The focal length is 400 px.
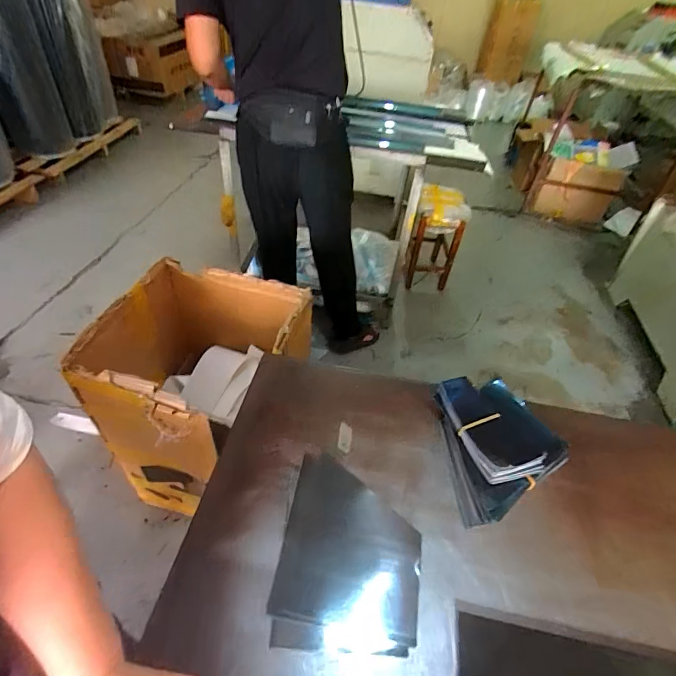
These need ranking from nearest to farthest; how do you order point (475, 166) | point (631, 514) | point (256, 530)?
point (256, 530) → point (631, 514) → point (475, 166)

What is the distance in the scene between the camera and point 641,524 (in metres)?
0.553

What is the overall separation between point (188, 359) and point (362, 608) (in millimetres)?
1007

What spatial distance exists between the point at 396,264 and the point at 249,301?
2.759 ft

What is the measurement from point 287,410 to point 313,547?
20.5 centimetres

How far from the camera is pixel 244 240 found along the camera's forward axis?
6.386 feet

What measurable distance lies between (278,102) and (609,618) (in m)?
1.274

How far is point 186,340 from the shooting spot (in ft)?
4.182

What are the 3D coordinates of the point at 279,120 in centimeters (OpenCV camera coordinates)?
(-17.3, -63.9, 118.9)

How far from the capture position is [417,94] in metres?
2.478

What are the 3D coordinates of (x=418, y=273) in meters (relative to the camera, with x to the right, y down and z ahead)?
(0.441, -0.356, 2.218)

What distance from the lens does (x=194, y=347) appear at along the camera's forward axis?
128.9cm

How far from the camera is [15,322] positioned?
1.804 m

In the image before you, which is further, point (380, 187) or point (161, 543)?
point (380, 187)

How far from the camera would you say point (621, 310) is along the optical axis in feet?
7.129

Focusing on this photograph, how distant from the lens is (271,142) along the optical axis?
130.6 cm

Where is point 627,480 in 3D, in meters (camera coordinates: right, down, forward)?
(0.424, 0.209, 0.593)

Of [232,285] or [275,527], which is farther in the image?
[232,285]

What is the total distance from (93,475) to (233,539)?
1125mm

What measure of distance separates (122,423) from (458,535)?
787 mm

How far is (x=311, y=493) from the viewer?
540 mm

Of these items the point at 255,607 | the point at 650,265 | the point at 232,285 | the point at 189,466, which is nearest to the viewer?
the point at 255,607

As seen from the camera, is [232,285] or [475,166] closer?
[232,285]
